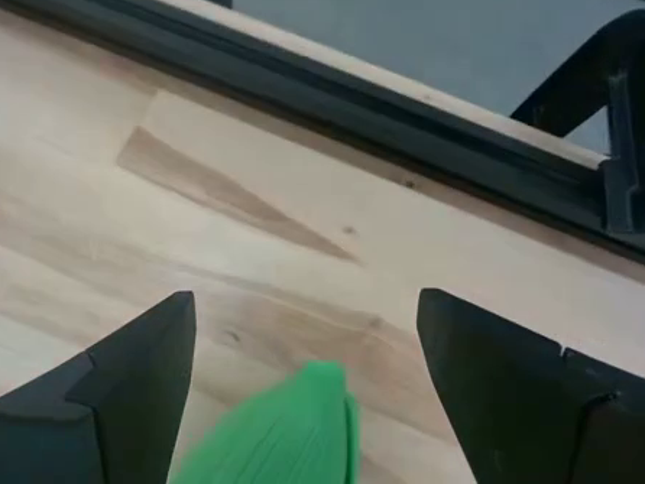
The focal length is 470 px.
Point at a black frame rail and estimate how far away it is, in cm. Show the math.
Position in the image: (398, 129)
Edge pixels: (312, 127), (335, 69)
Size in pixels = sqrt((335 - 312)^2 + (127 - 69)^2) = 62 px
Real size: about 2.5 cm
Distance from the camera = focal length * real size / size in pixels = 470 * 2.5 / 62 = 19.0 cm
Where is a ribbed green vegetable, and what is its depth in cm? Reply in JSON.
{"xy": [282, 441], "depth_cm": 12.5}
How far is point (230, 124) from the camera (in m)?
0.202
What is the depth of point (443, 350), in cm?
9.4
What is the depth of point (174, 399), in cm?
8.8
